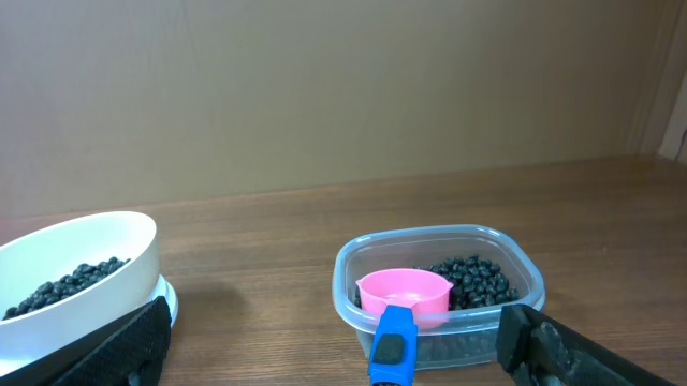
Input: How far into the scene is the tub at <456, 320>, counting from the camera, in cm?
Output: Maybe 23.5 centimetres.
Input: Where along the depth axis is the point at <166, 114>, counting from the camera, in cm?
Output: That's 58.4 centimetres.
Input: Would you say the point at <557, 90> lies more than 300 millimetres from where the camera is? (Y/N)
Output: Y.
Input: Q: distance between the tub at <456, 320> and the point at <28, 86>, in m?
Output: roughly 0.723 metres
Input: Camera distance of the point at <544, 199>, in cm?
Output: The camera is 50.6 centimetres from the point at <544, 199>.
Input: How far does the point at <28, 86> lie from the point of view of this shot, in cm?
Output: Estimated at 56.4 centimetres.
